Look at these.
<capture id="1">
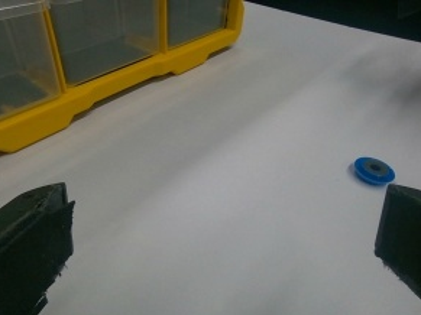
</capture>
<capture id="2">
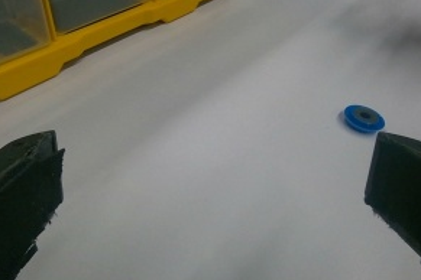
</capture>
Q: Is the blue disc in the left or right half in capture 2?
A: right
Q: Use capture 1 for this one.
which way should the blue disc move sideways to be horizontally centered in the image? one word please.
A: left
